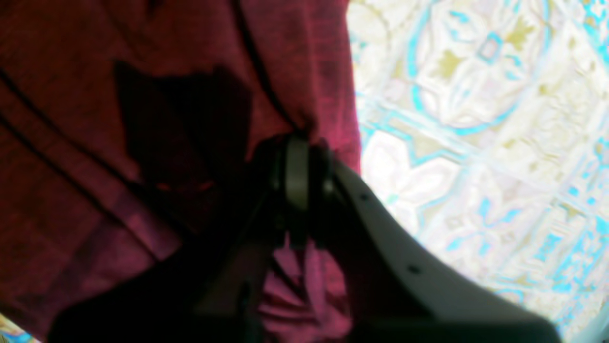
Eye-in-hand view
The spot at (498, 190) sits 17cm from the camera.
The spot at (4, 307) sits 10cm from the camera.
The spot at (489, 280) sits 21cm from the camera.
